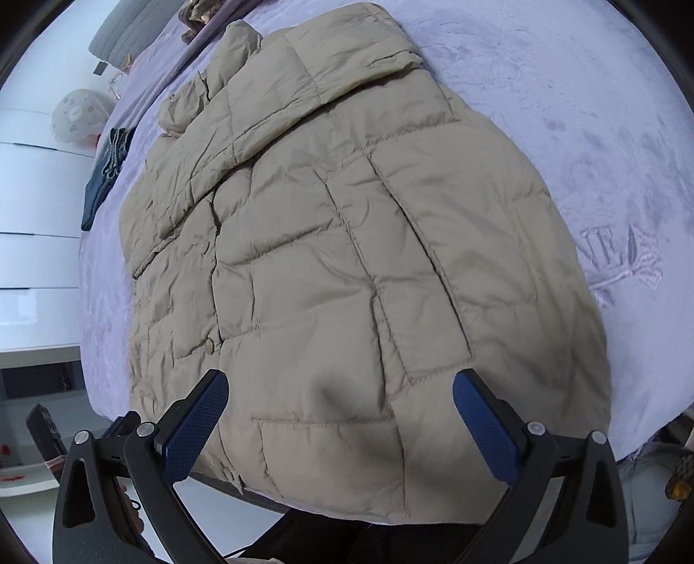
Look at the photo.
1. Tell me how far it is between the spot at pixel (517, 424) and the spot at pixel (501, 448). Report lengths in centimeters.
My estimate is 0.9 centimetres.
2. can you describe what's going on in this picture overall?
a beige padded garment is spread out on a pale lavender, bed-like surface, seen through a wide-angle lens. two black gripper fingers with blue pads reach in from the bottom. white panelled furniture and some other household stuff show along the left side.
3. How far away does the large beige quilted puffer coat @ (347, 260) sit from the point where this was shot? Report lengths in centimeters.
Estimated at 15.9 centimetres.
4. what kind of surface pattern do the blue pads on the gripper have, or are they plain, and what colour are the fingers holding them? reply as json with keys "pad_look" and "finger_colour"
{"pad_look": "fine textured surface", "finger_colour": "black"}
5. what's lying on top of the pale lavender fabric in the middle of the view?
a big beige quilted garment is lying on it.
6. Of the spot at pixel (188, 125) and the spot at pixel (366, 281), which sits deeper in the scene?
It's the spot at pixel (188, 125).
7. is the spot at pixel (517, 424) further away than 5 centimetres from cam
yes
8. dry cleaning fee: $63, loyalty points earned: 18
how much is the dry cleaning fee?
63 dollars
